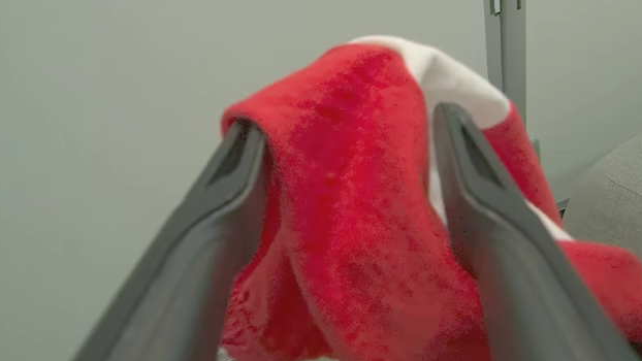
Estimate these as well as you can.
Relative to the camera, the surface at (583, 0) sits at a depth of 787mm.
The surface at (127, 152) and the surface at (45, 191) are 94mm apart.
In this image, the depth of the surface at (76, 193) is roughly 593mm.
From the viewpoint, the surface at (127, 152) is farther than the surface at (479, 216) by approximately 514mm.
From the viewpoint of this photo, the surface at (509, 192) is 85mm away.
